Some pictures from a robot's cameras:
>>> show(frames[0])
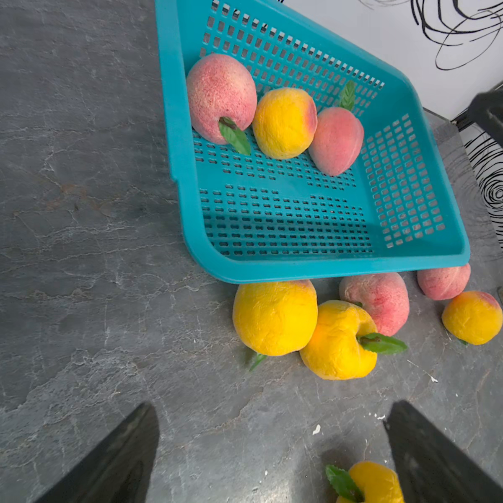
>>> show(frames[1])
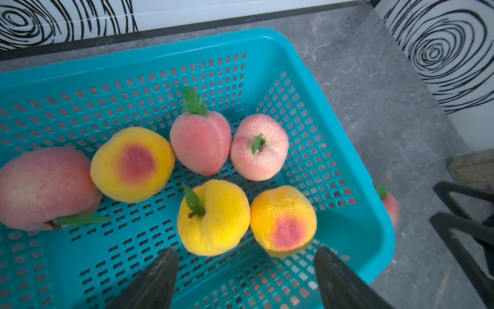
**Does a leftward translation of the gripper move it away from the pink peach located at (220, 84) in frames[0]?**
no

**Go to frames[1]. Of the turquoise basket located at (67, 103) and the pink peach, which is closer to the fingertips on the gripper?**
pink peach

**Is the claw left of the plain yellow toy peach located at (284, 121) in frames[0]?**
yes

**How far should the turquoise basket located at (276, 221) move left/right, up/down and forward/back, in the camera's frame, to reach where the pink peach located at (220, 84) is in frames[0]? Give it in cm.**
left 5.2, up 10.7 and back 7.7

